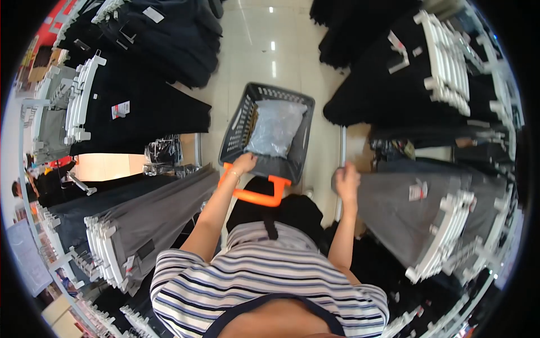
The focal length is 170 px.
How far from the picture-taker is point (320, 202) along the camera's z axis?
1352 millimetres

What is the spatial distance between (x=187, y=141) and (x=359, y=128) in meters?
1.458

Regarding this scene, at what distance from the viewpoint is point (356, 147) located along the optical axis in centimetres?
130.8

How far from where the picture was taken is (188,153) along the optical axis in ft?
4.626

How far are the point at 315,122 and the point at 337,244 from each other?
1165 millimetres

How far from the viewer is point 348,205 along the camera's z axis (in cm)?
43.9

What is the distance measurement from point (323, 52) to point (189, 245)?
4.794 feet

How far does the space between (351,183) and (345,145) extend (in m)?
0.999

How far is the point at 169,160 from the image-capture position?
1364 mm

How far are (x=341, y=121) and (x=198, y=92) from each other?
1242mm

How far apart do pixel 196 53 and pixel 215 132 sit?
2.315 ft

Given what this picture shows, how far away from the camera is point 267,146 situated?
1.173 m

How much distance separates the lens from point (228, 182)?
0.496 meters

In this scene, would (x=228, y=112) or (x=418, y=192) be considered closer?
(x=418, y=192)

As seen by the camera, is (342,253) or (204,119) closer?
(342,253)

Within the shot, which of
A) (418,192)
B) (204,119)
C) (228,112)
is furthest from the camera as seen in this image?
(228,112)

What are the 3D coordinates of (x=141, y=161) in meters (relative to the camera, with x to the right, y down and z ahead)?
(-1.239, -0.076, 1.408)

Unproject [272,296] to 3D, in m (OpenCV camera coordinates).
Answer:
(0.008, 0.164, 0.179)

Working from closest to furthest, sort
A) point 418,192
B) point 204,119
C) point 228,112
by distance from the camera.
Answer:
point 418,192
point 204,119
point 228,112

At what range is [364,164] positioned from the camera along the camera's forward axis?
4.321ft

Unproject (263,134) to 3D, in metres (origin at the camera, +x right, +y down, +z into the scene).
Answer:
(-0.017, -0.239, 1.171)

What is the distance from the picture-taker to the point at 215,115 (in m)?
1.385
